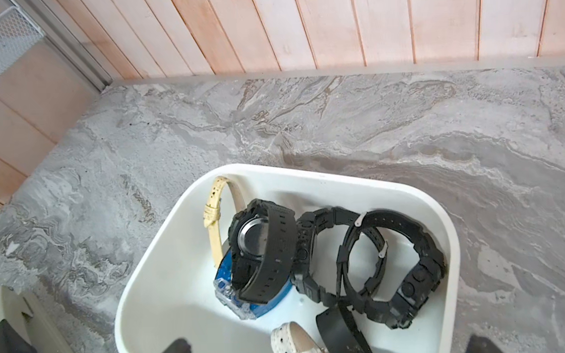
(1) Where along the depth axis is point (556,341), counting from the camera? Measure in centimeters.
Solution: From where the picture was taken, point (556,341) is about 20.4 cm away.
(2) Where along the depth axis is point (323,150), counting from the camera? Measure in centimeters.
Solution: From where the picture was taken, point (323,150) is about 39.8 cm away.
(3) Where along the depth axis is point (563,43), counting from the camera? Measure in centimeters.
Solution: From where the picture was taken, point (563,43) is about 31.5 cm away.
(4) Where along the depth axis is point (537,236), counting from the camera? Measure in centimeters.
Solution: From where the picture was taken, point (537,236) is about 24.0 cm away.
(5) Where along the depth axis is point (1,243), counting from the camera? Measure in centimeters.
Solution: From where the picture was taken, point (1,243) is about 55.7 cm away.
